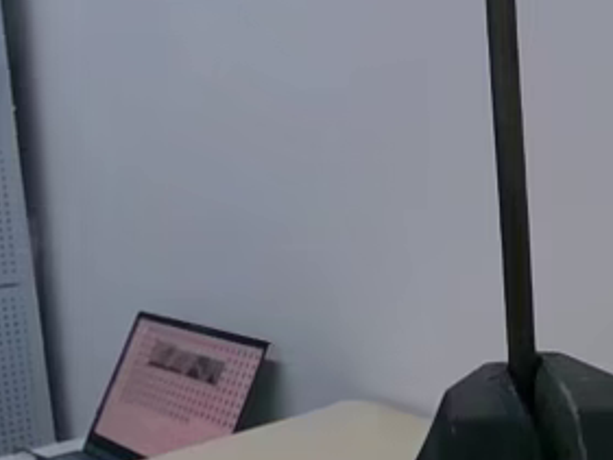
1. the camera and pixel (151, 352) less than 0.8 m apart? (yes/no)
No.
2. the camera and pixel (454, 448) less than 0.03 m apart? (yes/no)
No.
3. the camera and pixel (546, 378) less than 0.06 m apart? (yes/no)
No.
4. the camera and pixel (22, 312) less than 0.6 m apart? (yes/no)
No.
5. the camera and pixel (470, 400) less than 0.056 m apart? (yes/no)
No.
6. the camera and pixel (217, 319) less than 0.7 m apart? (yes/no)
No.
